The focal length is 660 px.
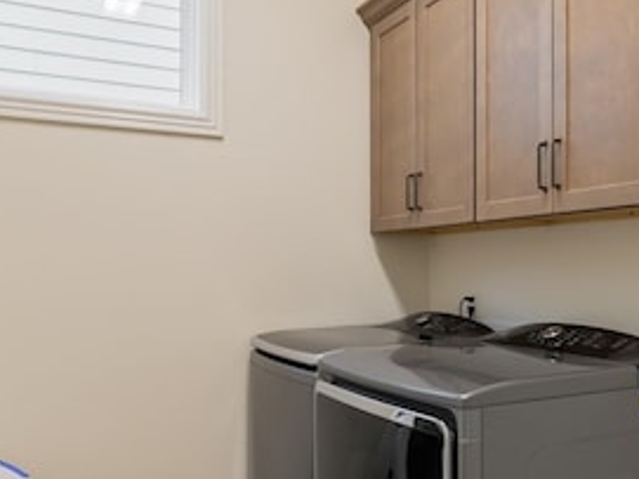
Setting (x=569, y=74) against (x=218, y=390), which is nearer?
(x=569, y=74)

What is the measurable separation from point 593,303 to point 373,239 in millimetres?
1044

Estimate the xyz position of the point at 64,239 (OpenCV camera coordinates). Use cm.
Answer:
(-87, 1, 240)

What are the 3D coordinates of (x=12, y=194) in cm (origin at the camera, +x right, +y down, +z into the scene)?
(-102, -15, 235)

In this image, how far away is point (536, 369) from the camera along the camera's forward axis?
1.47 metres

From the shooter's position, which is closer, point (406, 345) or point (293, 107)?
point (406, 345)

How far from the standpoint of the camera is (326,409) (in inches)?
70.3

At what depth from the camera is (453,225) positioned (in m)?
2.31

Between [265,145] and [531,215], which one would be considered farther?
[265,145]

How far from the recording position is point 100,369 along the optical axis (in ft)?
7.93

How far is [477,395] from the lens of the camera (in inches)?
50.0

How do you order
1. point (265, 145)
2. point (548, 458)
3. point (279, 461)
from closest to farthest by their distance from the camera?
point (548, 458), point (279, 461), point (265, 145)

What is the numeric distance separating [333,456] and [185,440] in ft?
3.11

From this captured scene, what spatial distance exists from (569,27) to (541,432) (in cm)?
108

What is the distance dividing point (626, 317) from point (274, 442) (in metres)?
1.22

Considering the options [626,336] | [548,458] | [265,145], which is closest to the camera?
[548,458]

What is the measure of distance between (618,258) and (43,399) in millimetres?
1971

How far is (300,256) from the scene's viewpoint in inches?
107

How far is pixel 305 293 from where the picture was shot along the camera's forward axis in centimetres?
271

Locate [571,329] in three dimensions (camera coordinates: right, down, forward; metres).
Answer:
(0.75, 0.27, 1.88)

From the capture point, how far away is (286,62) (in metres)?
2.73

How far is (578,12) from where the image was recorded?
1708 mm

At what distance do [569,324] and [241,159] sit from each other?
4.54ft
